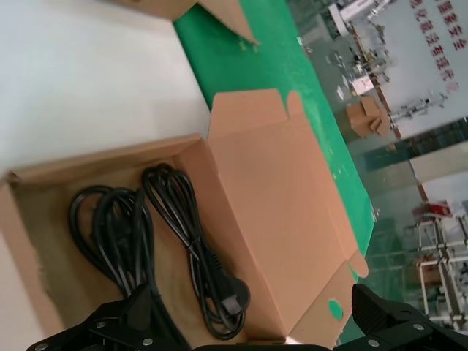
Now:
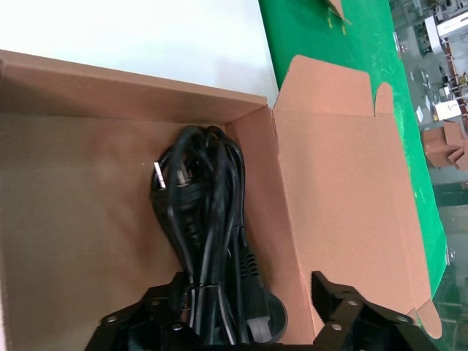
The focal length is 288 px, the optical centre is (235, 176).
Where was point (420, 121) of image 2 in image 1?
[342, 98]
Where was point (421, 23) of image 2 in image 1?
[326, 10]
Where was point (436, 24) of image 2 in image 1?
[339, 10]
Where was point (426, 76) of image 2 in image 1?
[340, 57]
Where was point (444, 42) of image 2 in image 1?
[349, 25]
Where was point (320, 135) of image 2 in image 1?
[249, 149]
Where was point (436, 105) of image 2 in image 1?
[352, 82]
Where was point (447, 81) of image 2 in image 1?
[357, 59]
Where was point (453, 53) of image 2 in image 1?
[357, 33]
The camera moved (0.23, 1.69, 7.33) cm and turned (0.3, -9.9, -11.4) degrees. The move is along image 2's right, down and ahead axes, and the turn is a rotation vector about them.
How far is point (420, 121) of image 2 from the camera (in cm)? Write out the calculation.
Match in image 1: (342, 98)
Lens distortion: small
With the camera's turn undone = (342, 98) rotated by (-0.3, 9.9, 11.4) degrees = (418, 123)
Parallax in x = 418 − 420 = -2 px, too small to triangulate
Estimated depth ≈ 359.6 cm
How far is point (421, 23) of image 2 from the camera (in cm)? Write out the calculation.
Match in image 1: (326, 10)
Lens distortion: small
With the camera's turn undone = (326, 10) rotated by (-0.3, 9.9, 11.4) degrees = (419, 26)
Parallax in y = 26 − 23 = 3 px, too small to triangulate
Estimated depth ≈ 481.6 cm
